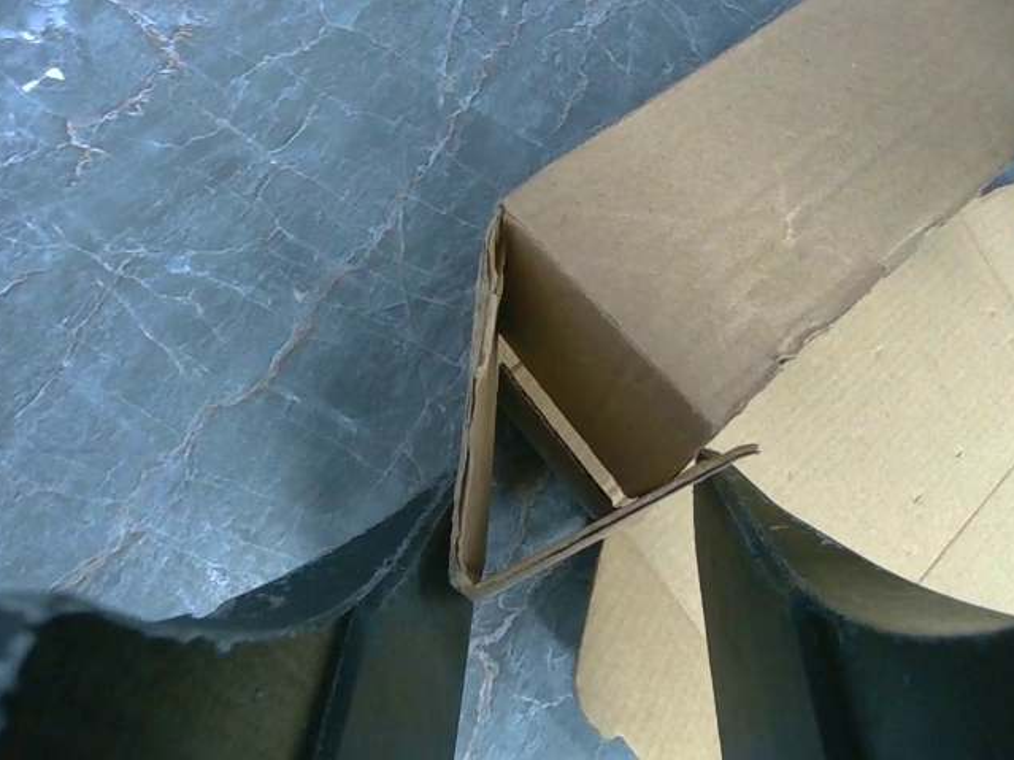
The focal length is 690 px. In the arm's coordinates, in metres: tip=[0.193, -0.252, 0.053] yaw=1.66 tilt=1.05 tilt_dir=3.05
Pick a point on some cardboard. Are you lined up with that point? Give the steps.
Cardboard: at (962, 470)
Where the gripper would land if lowered vertically: (587, 467)
Offset right in the picture ≈ 0.150 m
Offset up in the picture ≈ -0.001 m
Picture right, in the arm's axes = (cos(yaw), sin(yaw)) = (cos(1.66), sin(1.66)) = (-0.089, 0.996)
Picture up, in the arm's axes = (-sin(yaw), cos(yaw)) = (-0.996, -0.089)
Move = offset right × picture right + offset up × picture up = 0.150 × (-0.089, 0.996) + (-0.001) × (-0.996, -0.089) = (-0.012, 0.149) m
Goal = tip + move = (0.193, -0.252) + (-0.012, 0.149) = (0.181, -0.103) m
Length of the move = √((-0.012)² + 0.149²) = 0.149 m
Lined up (within 0.02 m)? 0.149 ≥ 0.02, so no
